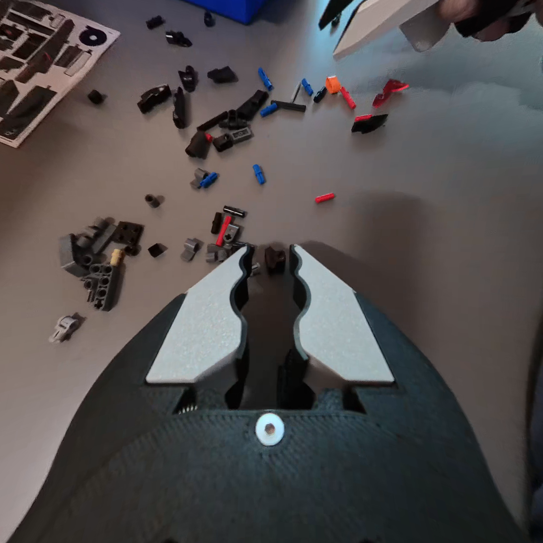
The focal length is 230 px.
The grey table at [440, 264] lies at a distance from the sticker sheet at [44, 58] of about 15.2 inches.
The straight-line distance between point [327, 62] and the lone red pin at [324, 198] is 6.1 inches.
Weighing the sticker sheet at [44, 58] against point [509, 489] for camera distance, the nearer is point [509, 489].
